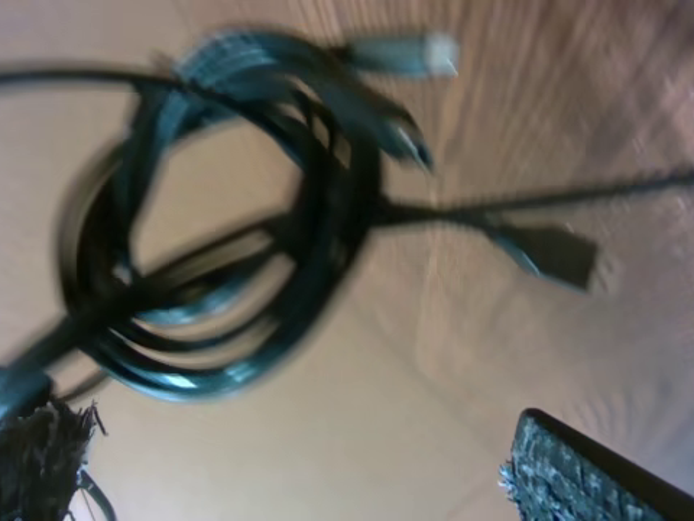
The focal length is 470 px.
Input: Calculate the distance from the surface at column 687, row 23 to the coil at column 207, row 217. Measure in centimeters. A rough figure will do. Answer in JSON.
Output: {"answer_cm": 73}
Input: quick q: the surface at column 161, row 207 farther from cam than the surface at column 568, row 157? Answer in JSON.
Output: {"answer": true}
Input: Based on this photo, what's the distance between the surface at column 684, row 455 and the surface at column 161, row 207 (centimeters)? A rough figure will do. Answer in JSON.
Output: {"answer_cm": 65}
